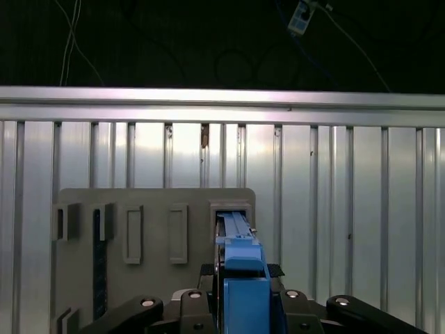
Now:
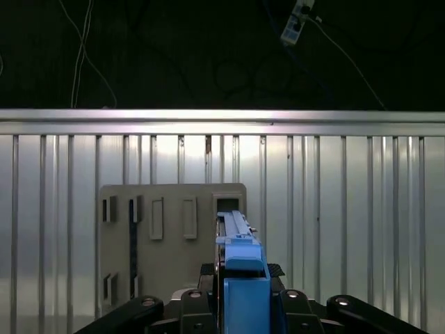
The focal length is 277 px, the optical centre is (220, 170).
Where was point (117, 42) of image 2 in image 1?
[110, 30]
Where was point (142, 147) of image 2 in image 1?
[117, 138]
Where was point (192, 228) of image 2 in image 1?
[181, 249]
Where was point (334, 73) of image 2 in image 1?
[345, 66]
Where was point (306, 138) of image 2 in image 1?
[336, 128]
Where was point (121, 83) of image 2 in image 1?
[113, 74]
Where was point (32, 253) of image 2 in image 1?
out of view
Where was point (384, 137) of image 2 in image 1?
[439, 129]
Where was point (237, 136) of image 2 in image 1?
[243, 125]
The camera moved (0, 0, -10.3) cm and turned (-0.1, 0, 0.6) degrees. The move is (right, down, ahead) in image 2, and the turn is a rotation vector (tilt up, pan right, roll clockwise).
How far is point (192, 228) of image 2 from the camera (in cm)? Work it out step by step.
In image 1: (181, 249)
Lens distortion: small
Without the rotation = (181, 249) rotated by (0.1, 0, -0.6) degrees = (182, 249)
Shift in y = 249 − 228 = 21 px
Pixels from centre = 249 − 170 = 79 px
Depth = (focal length × move down − pixels from centre × move ahead) ÷ shift = (277 × 0 − 79 × (-10.3)) ÷ 21 = (0 − (-813.7)) ÷ 21 = 813.7 ÷ 21 = 38.7 cm
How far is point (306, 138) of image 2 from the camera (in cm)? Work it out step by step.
In image 1: (336, 128)
Lens distortion: small
Without the rotation = (336, 128) rotated by (0.1, 0, -0.6) degrees = (336, 126)
Shift in x = 336 − 306 = 30 px
Pixels from centre = 336 − 220 = 116 px
Depth = (focal length × move right − pixels from centre × move ahead) ÷ shift = (277 × 0 − 116 × (-10.3)) ÷ 30 = (0 − (-1194.8)) ÷ 30 = 1194.8 ÷ 30 = 39.8 cm
